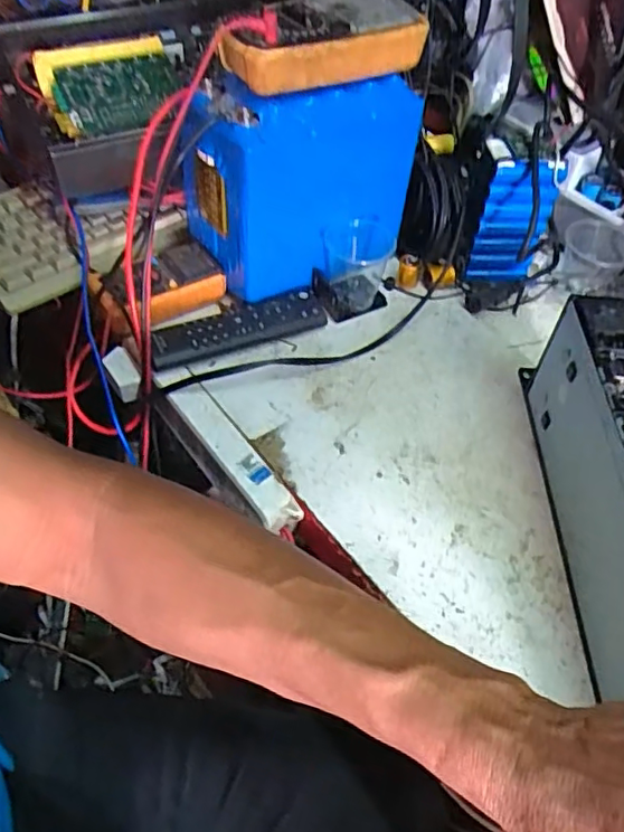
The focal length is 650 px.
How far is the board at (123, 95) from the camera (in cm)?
61.8
